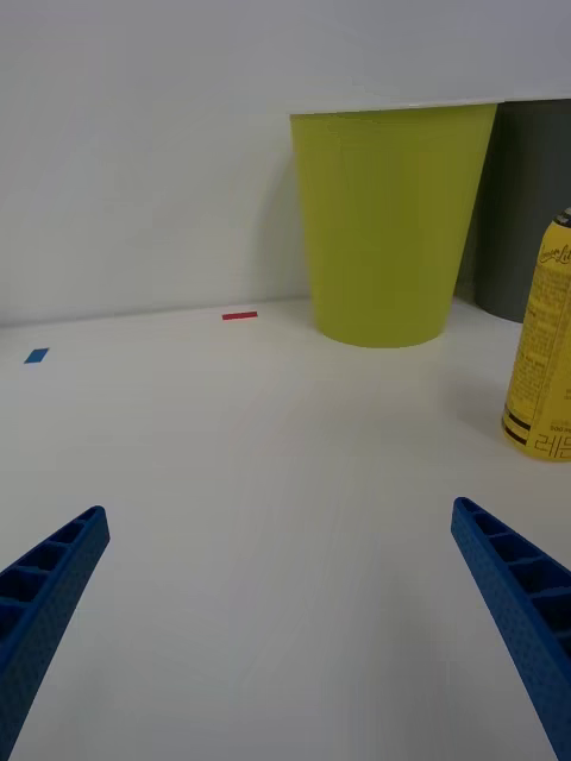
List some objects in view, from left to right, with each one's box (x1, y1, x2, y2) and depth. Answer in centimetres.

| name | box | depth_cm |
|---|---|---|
| blue tape piece | [24, 348, 49, 364] | 54.0 |
| red tape strip | [222, 312, 258, 321] | 60.4 |
| green trash bin | [291, 105, 496, 347] | 41.9 |
| dark gray trash bin | [472, 100, 571, 322] | 46.8 |
| yellow can | [502, 207, 571, 461] | 32.7 |

